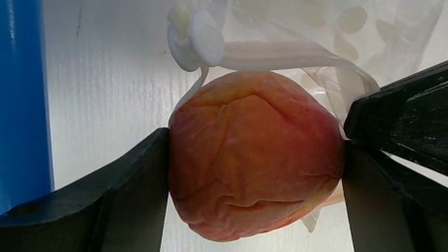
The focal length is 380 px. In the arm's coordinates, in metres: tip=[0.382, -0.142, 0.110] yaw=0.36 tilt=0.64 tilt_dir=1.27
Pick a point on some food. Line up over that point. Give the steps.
Food: pixel (256, 161)
Where the gripper would land: (260, 141)
Error right in the picture: about -0.014 m
Error up in the picture: about 0.011 m (as if seen from straight overhead; perspective puts the point's pixel below the landing spot)
Picture right, in the arm's axes = (cos(yaw), sin(yaw)) = (cos(0.36), sin(0.36)) = (0.936, 0.352)
Picture up, in the arm's axes = (-sin(yaw), cos(yaw)) = (-0.352, 0.936)
Move = error right * picture right + error up * picture up = -0.014 * (0.936, 0.352) + 0.011 * (-0.352, 0.936) = (-0.017, 0.005) m
Target = tip + move = (0.382, -0.142) + (-0.017, 0.005) = (0.365, -0.137) m
Length of the move = sqrt((-0.017)^2 + 0.005^2) = 0.018 m
Lined up before moving (within 0.02 m)? 0.018 < 0.02, so yes
